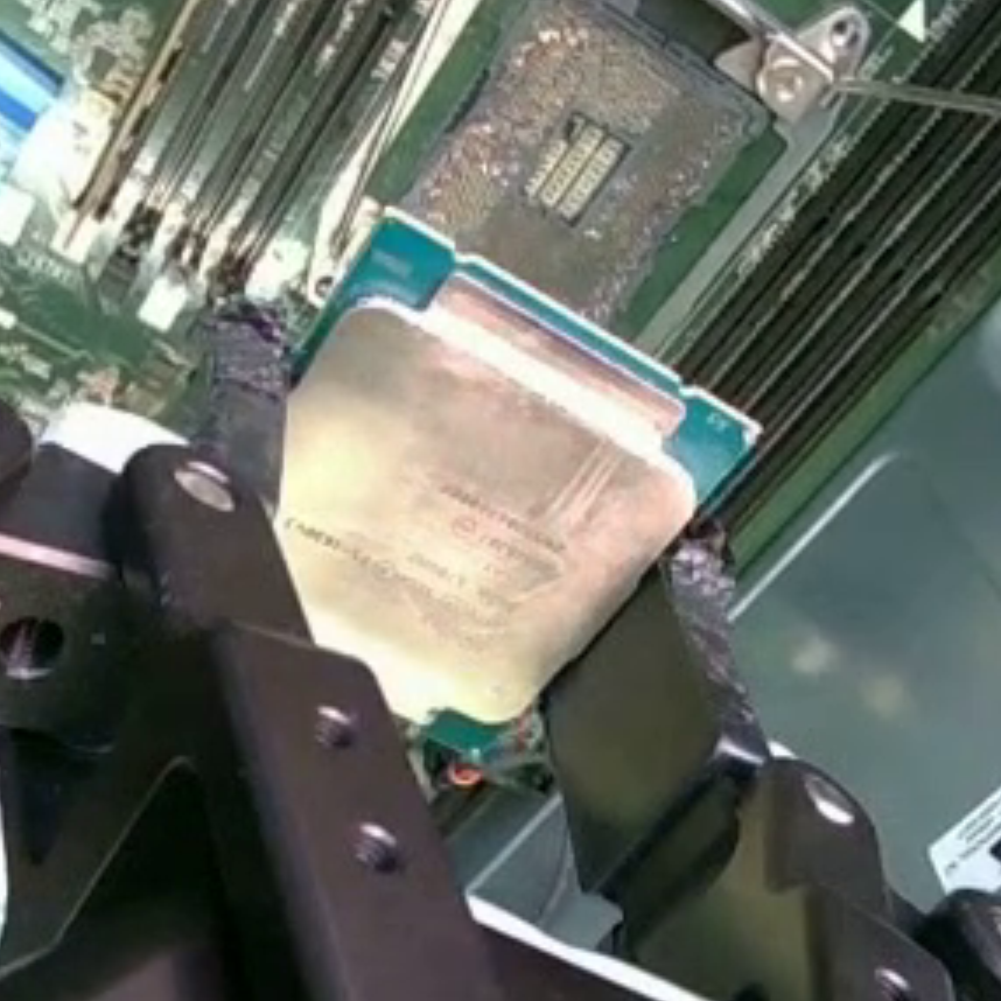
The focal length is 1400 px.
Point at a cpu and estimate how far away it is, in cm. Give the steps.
Location: (488, 498)
Edges: (287, 390), (624, 597)
Size in the image = √((624 − 287)² + (597 − 390)²) = 395 px
Actual size ≈ 4.3 cm
Depth = focal length × actual size / size in the image = 1400 × 4.3 / 395 = 15.2 cm
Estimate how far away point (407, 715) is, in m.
0.16
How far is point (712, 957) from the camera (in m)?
0.11
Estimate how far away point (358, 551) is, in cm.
14.6
